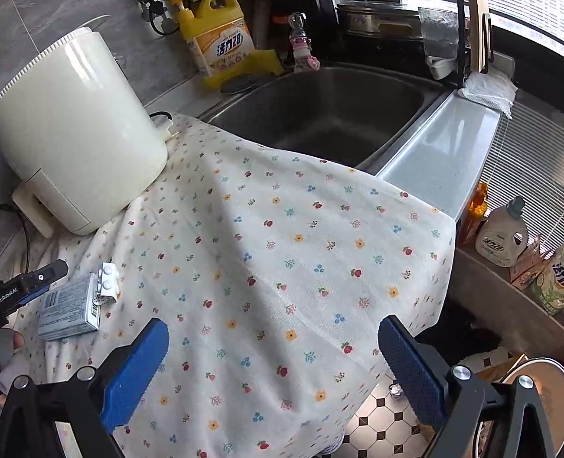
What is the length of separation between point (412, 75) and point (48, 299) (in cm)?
66.4

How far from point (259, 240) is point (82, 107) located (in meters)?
0.259

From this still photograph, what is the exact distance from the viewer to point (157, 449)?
0.135m

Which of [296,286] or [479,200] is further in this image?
[479,200]

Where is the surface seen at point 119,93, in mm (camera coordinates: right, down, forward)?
(-202, -174, 258)

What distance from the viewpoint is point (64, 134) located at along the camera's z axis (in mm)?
218

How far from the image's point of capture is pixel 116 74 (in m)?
0.249

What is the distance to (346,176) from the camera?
0.802 feet

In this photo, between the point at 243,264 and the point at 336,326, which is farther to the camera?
the point at 243,264

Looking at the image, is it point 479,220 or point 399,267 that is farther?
point 479,220

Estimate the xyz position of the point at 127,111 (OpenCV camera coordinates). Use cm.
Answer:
(-19.5, -15.4, 27.5)

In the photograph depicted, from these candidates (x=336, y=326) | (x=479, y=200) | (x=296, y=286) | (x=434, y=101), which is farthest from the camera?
(x=479, y=200)

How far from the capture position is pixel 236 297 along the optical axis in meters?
0.203

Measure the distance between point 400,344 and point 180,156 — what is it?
355mm

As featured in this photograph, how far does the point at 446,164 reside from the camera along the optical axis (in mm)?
245

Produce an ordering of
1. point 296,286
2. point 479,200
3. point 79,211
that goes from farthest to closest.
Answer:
point 479,200 > point 79,211 > point 296,286

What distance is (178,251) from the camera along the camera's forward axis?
256 millimetres

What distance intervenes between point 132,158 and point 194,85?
32.0 cm

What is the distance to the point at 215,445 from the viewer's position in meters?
0.134

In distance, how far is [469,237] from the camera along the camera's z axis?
690 mm

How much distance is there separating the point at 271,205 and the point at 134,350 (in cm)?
18.4

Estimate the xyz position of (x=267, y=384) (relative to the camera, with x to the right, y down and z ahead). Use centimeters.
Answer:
(-0.9, 10.4, 15.6)

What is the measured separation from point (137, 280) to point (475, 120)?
1.563 feet
